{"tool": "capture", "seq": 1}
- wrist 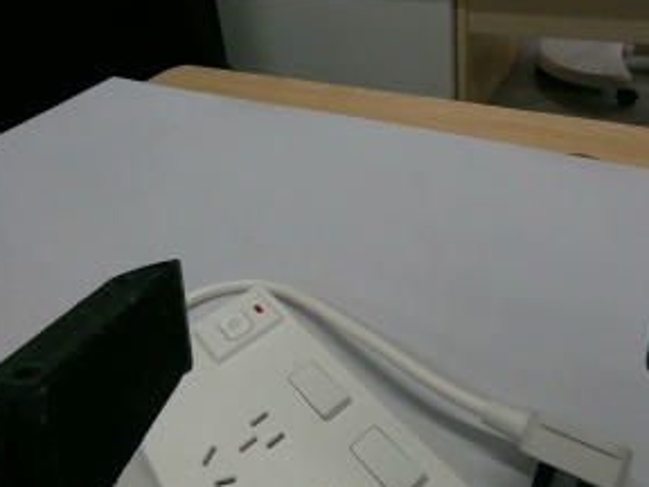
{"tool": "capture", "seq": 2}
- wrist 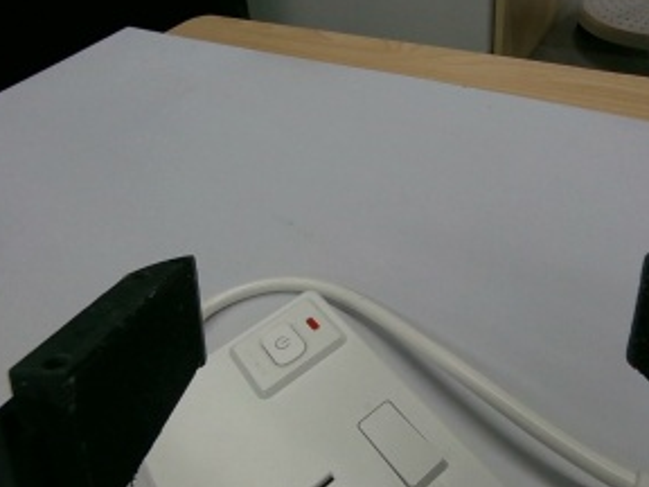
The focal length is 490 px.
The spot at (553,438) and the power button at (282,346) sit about 99 mm from each other.
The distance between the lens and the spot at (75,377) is 64 mm.
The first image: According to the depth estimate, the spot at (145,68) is 1275 mm from the camera.
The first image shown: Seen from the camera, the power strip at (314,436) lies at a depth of 195 mm.
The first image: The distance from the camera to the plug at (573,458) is 162 mm.
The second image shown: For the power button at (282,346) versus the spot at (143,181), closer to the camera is the power button at (282,346).
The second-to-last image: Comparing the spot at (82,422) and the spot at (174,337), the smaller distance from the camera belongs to the spot at (82,422).
